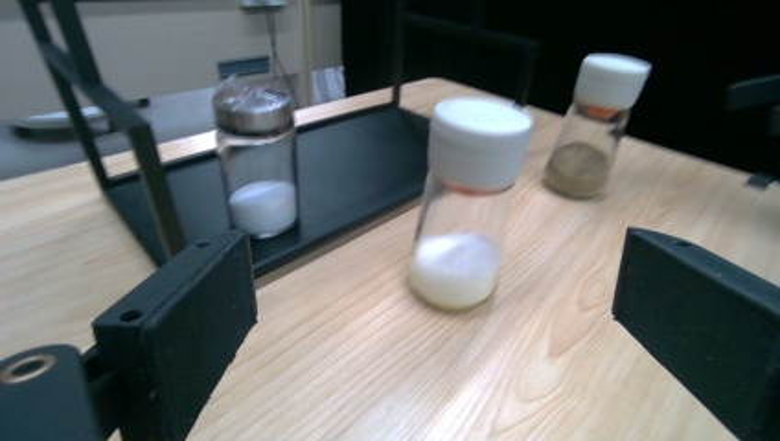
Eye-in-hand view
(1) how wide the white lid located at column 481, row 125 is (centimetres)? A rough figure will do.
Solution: 5 cm.
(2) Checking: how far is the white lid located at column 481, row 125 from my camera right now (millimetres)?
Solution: 208 mm.
